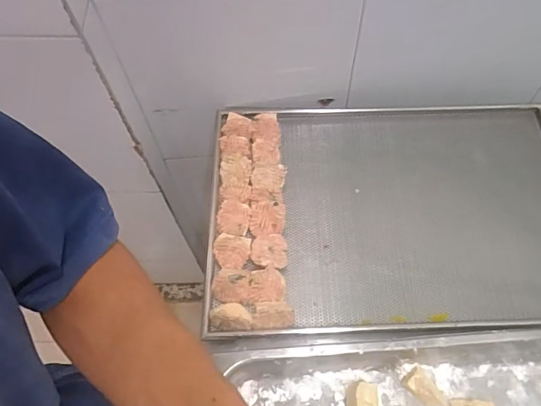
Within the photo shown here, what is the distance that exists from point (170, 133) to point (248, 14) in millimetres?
328

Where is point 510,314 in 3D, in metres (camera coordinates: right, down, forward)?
(0.365, 0.170, 0.622)

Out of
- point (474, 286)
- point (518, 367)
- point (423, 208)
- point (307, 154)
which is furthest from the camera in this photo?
point (307, 154)

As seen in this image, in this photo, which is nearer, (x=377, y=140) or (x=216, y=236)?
(x=216, y=236)

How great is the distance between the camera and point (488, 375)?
22.48 inches

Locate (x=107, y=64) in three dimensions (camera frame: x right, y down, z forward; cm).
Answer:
(-27.7, -23.8, 74.8)

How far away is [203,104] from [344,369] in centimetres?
55.4

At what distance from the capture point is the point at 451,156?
0.75m

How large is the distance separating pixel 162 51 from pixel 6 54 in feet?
0.76

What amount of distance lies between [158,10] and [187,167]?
41.8cm

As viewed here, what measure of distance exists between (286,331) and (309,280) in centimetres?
10.0

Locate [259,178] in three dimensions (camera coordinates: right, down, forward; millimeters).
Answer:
(-18, -41, 716)

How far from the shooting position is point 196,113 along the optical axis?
0.86m

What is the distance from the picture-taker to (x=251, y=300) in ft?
2.02

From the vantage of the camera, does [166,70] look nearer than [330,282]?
No

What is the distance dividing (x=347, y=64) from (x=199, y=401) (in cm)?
71.2

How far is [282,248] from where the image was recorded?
0.66m

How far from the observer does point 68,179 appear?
337 mm

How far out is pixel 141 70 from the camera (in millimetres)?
777

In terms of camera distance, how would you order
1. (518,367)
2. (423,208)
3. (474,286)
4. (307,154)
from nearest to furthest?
(518,367) < (474,286) < (423,208) < (307,154)

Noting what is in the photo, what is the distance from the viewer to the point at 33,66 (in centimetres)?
63.6

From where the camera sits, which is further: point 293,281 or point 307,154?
point 307,154

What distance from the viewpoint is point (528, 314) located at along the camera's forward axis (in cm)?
62.3
